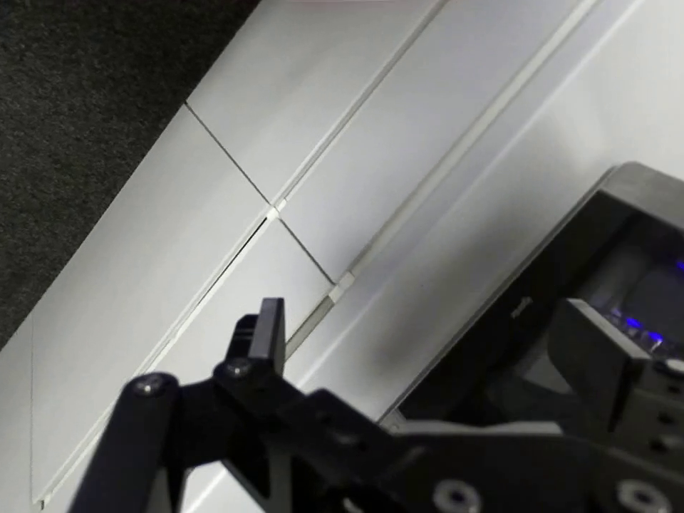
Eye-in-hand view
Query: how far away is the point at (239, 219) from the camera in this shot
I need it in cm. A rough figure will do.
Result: 70 centimetres
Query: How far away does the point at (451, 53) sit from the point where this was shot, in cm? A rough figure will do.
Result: 57 centimetres
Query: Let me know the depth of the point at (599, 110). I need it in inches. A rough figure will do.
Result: 20 inches
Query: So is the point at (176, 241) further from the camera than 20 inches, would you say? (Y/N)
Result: Y
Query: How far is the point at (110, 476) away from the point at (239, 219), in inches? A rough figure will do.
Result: 25 inches
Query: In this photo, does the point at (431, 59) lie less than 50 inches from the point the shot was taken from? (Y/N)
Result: Y
